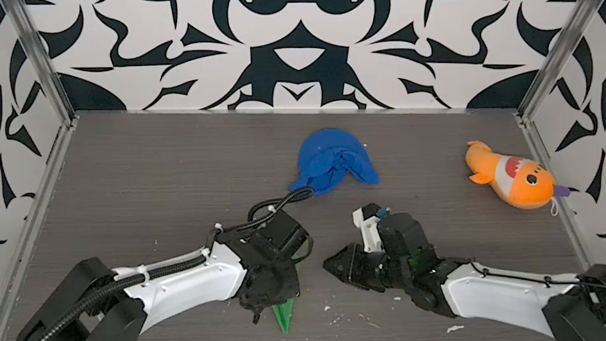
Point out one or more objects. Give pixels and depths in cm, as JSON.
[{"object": "orange fish plush toy", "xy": [524, 182], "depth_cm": 99.8}]
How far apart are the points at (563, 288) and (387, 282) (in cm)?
30.8
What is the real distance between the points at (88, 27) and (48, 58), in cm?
14.3
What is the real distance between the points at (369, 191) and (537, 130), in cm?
53.4
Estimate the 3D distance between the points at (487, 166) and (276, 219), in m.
0.599
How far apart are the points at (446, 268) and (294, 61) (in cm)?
65.7
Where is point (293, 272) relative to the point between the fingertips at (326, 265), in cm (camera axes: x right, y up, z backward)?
-6.6, 0.8, 9.7
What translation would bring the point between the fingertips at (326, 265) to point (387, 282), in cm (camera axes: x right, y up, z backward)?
8.4, -0.2, 12.6
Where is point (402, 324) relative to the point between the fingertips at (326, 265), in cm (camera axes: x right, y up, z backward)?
13.7, -10.5, 1.9
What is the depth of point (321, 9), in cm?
107.8
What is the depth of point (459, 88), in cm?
124.9
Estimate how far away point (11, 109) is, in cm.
105.2
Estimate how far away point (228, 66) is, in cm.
117.9
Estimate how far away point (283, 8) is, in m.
1.074
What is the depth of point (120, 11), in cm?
106.1
